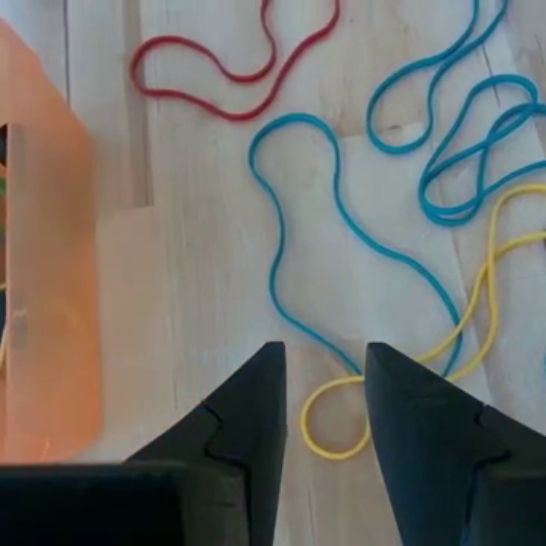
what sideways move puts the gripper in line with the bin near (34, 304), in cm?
10.0 cm to the left
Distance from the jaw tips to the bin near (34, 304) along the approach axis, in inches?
roughly 2.6 in
